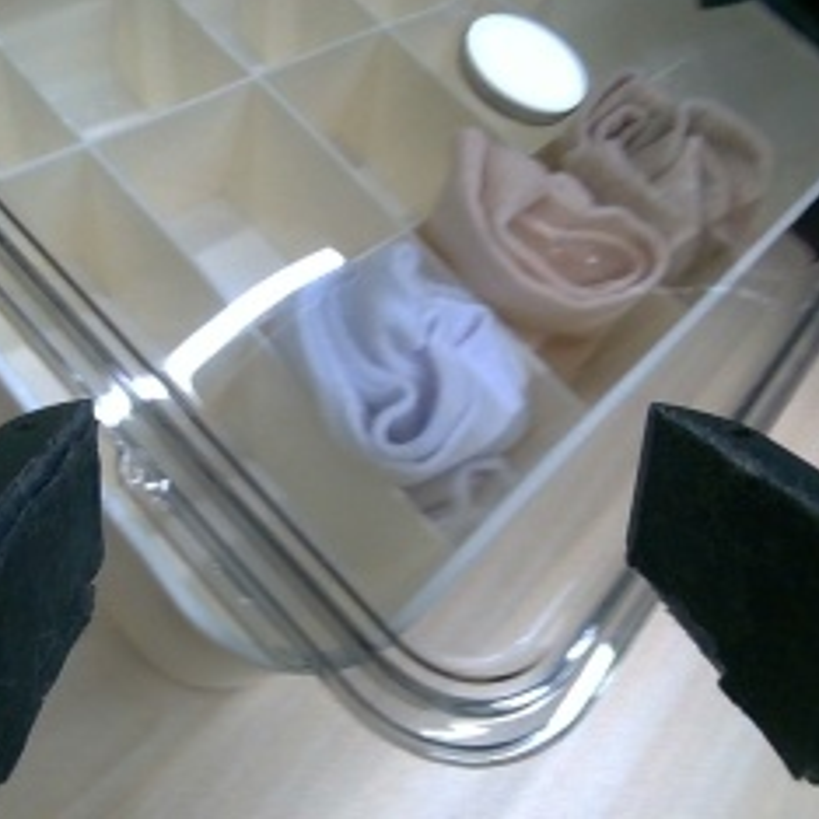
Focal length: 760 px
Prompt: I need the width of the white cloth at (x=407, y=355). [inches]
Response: 2

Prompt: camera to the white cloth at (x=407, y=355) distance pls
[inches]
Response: 6

